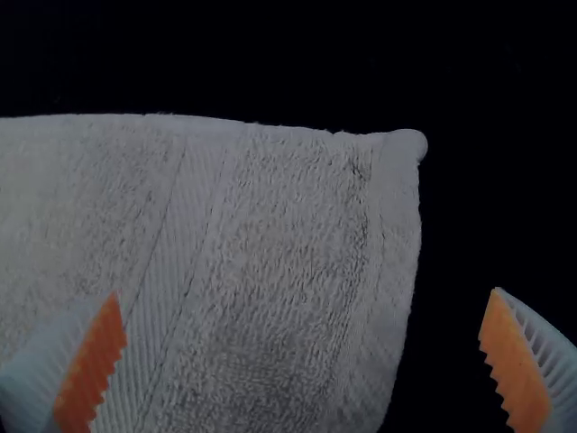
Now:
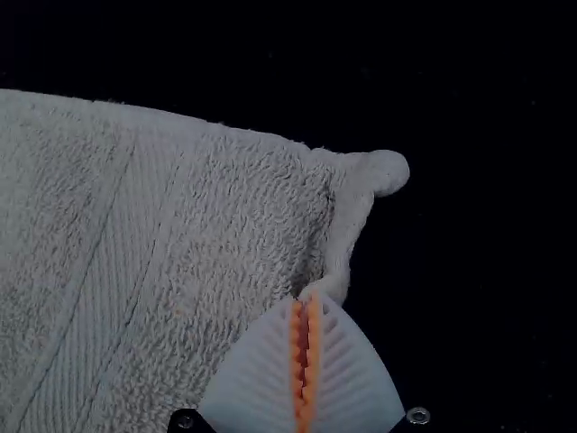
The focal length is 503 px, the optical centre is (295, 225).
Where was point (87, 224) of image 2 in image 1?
[150, 216]
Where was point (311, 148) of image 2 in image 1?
[333, 133]
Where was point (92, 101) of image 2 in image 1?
[143, 115]
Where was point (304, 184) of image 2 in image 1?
[330, 163]
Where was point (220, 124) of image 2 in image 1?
[255, 123]
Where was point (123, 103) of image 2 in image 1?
[171, 113]
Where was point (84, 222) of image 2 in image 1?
[147, 215]
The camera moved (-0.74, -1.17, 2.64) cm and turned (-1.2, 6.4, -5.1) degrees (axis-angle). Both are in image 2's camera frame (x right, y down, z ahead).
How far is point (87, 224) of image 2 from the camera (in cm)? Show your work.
In image 1: (150, 216)
Lens distortion: too large to triangulate
Estimated depth ≈ 13.4 cm
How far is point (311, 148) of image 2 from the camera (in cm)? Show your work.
In image 1: (333, 133)
Lens distortion: small
With the camera's turn undone = (333, 133) rotated by (1.2, -6.4, 5.1) degrees = (285, 124)
Parallax in x = 285 − 311 = -26 px
Pixels from centre = 285 − 295 = -10 px
Depth = (focal length × move right − pixels from centre × move ahead) / parallax = (503 × (-0.74) − (-10) × 2.64) / (-26) = (-372.22 − (-26.4)) / (-26) = -345.82 / (-26) = 13.3 cm
